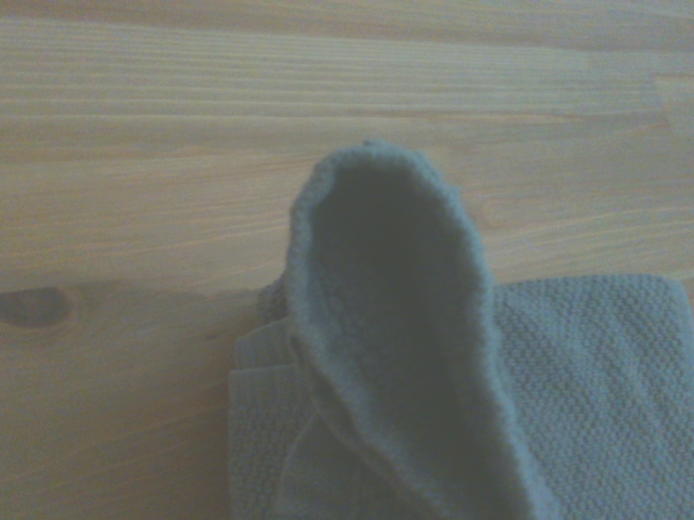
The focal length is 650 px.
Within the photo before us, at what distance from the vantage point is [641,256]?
38.1 cm

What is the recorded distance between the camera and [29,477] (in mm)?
209

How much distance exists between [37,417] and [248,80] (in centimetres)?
16.2

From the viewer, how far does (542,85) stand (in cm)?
38.4

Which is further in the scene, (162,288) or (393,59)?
(393,59)

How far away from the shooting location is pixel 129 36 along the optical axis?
0.883 ft

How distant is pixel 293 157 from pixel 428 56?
108 mm

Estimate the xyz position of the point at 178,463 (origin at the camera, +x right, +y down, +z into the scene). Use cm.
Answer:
(-5.8, 6.8, 23.1)

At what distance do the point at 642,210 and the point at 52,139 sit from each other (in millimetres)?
322

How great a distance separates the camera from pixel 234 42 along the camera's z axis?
29.2 cm

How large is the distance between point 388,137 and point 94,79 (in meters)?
0.13

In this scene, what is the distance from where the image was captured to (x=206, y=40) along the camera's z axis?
0.937ft

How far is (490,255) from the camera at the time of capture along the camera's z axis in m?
0.33

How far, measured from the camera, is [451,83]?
349 millimetres

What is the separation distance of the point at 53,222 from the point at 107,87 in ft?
0.20

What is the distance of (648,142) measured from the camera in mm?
417

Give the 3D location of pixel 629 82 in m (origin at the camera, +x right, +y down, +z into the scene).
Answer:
(0.183, -0.119, 0.424)

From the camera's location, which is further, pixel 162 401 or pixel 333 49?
pixel 333 49

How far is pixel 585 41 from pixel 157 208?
0.30 meters

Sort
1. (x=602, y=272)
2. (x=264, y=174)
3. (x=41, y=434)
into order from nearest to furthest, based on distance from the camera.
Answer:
(x=41, y=434)
(x=264, y=174)
(x=602, y=272)

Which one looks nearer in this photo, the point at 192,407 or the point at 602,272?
the point at 192,407

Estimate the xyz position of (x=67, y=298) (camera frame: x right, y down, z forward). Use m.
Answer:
(-0.096, 0.011, 0.230)

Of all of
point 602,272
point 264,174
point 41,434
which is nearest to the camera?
point 41,434
